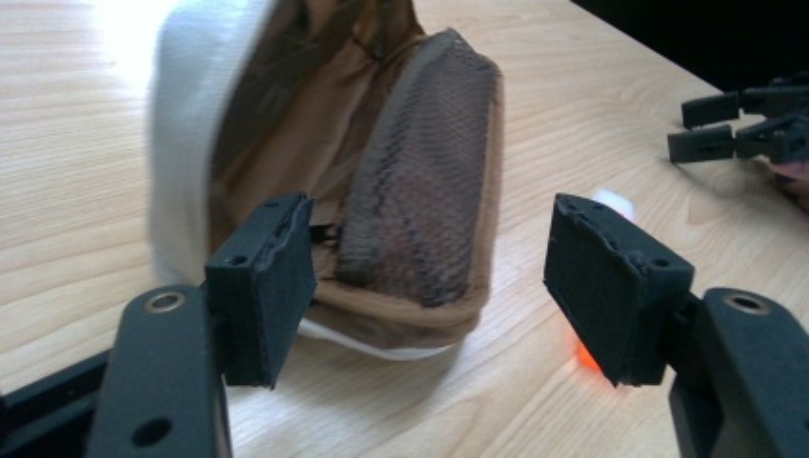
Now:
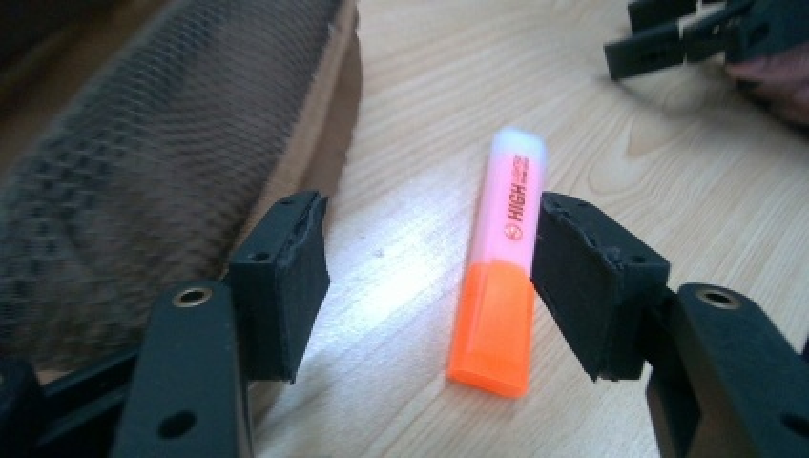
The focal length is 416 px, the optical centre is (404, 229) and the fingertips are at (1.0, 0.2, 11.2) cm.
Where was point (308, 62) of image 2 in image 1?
[479, 124]
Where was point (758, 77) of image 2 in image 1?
[793, 175]
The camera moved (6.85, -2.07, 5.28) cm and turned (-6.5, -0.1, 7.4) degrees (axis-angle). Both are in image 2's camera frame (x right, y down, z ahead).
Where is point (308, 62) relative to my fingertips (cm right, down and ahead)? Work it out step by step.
Match in image 1: (479, 124)
Lens distortion: small
Without the rotation = (479, 124) rotated by (6.5, 0.1, -7.4) degrees = (465, 63)
Parallax in x = 465 - 308 = 157 px
Pixels from centre = 465 - 404 = 61 px
Depth = (focal length × move right - pixels from centre × move ahead) / parallax = (416 × 6.85 - 61 × 5.28) / 157 = (2849.6 - 322.08) / 157 = 2527.52 / 157 = 16.1 cm
Right of the camera = (x - centre x) × depth / focal length = (308 - 404) × 16.1 / 416 = -3.7 cm
Down from the camera = (y - centre y) × depth / focal length = (62 - 229) × 16.1 / 416 = -6.5 cm
Offset = (right, down, depth) - fingertips = (-3.7, -6.5, 16.1) - (1.0, 0.2, 11.2) = (-4.7, -6.7, 4.9) cm
If I closed now, would that point be between the fingertips? no
